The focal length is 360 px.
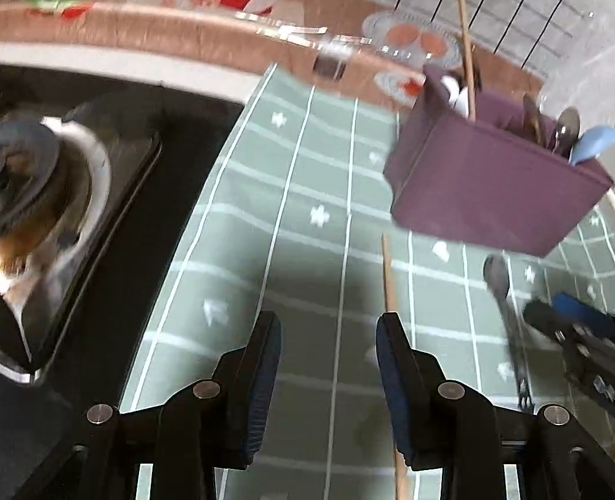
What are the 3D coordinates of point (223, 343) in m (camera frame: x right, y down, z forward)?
(-0.044, 0.049, 0.180)

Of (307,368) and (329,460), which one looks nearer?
(329,460)

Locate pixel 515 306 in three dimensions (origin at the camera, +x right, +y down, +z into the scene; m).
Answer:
(0.167, 0.049, 0.256)

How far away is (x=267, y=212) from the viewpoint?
245 millimetres

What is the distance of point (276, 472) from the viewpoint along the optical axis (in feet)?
0.494

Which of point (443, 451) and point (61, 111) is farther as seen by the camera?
point (61, 111)

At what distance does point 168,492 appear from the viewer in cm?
5.0

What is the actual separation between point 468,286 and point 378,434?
138 mm

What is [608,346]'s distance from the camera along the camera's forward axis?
0.142m

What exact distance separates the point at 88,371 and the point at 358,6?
380mm

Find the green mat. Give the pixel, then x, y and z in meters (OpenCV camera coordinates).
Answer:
[302, 203], at (-0.004, -0.034, 0.261)

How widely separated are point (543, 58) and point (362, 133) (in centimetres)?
23.8

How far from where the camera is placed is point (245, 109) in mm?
298

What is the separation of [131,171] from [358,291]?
0.572 ft

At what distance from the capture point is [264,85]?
323 millimetres

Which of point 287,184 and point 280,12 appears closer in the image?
point 287,184

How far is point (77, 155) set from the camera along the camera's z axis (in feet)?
0.737

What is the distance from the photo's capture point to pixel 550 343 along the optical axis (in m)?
0.240
